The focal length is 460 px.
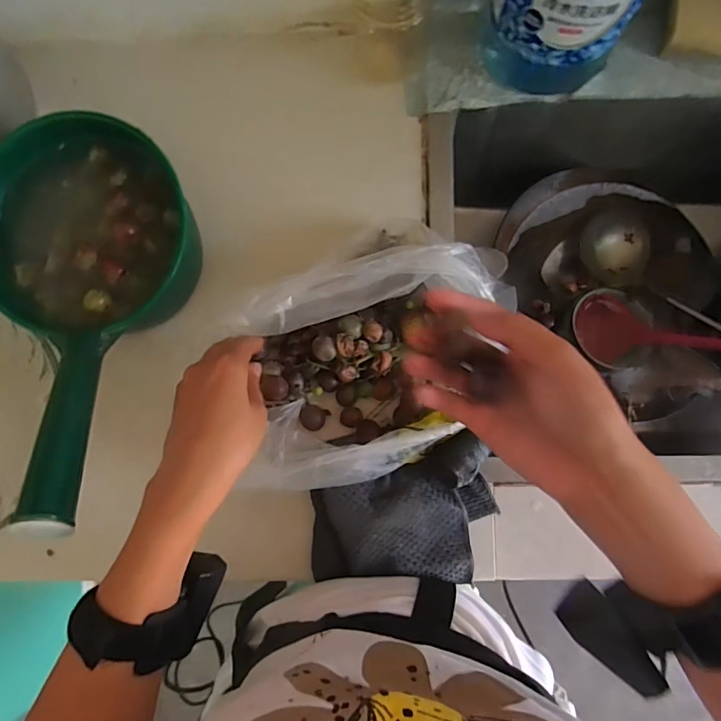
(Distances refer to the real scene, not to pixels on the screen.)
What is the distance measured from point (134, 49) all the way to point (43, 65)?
8.8 centimetres

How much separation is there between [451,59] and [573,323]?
1.045 ft

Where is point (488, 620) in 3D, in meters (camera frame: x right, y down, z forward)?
(0.106, 0.215, 0.359)

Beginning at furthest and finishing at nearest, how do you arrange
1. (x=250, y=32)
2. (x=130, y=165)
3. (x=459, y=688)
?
(x=250, y=32), (x=130, y=165), (x=459, y=688)

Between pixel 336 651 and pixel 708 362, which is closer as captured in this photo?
pixel 336 651

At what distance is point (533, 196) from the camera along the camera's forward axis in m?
0.593

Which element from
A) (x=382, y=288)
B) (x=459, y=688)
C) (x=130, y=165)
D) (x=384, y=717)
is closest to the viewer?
(x=384, y=717)

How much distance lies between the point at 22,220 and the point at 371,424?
0.354 m

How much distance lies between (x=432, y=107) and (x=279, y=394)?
31.9 cm

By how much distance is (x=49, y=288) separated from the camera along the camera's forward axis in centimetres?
42.0

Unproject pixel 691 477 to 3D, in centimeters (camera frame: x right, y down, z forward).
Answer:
(31.4, 11.2, 42.4)

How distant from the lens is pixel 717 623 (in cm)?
20.9

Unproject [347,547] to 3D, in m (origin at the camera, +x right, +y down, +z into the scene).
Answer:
(-0.011, 0.168, 0.399)

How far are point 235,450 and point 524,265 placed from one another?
487mm

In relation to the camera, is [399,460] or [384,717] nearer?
[384,717]

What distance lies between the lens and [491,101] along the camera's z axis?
19.02 inches

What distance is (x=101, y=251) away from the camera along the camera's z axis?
0.418 m

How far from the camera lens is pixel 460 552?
409mm

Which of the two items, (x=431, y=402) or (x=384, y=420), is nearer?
(x=431, y=402)

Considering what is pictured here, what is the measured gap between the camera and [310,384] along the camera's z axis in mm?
447

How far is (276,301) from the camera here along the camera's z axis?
0.387 meters

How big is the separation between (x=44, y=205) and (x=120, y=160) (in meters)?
0.077

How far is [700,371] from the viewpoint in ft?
1.784
